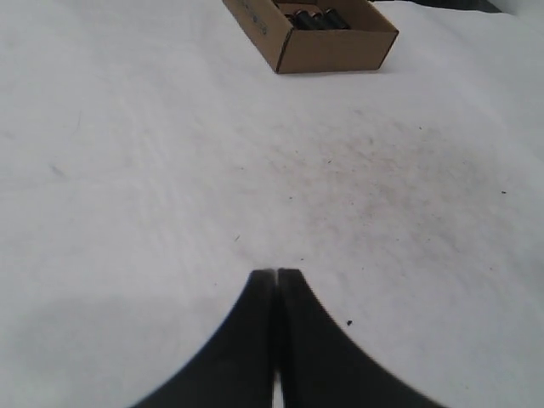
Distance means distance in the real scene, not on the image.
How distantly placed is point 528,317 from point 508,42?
55.4 centimetres

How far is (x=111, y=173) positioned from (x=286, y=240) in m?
0.129

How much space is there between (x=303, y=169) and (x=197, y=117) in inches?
3.88

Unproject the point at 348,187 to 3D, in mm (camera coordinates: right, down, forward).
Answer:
(63, 1, 349)

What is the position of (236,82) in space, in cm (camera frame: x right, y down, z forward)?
(-3.5, -10.0, 40.4)

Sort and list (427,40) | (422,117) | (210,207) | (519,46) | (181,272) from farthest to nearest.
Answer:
(519,46) > (427,40) > (422,117) > (210,207) > (181,272)

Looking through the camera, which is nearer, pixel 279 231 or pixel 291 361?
pixel 291 361

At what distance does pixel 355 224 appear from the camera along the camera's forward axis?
0.323 meters

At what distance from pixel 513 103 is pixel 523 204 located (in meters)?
0.205

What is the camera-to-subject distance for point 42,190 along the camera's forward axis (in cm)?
26.3

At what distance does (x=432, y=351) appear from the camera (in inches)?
10.56

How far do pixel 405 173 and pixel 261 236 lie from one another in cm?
16.8

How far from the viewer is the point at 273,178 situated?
331 millimetres

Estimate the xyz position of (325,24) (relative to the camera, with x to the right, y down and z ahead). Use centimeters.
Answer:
(6.5, -20.0, 52.3)

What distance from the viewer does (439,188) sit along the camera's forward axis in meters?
0.384

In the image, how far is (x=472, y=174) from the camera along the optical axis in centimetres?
41.4

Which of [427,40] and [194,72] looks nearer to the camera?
[194,72]

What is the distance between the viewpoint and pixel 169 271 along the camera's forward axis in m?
0.252

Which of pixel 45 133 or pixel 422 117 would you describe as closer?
pixel 45 133

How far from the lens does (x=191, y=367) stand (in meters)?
0.072

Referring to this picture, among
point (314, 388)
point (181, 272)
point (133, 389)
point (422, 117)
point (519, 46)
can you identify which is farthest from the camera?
point (519, 46)

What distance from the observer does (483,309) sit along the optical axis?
0.304 metres

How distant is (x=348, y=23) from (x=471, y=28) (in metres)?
0.292
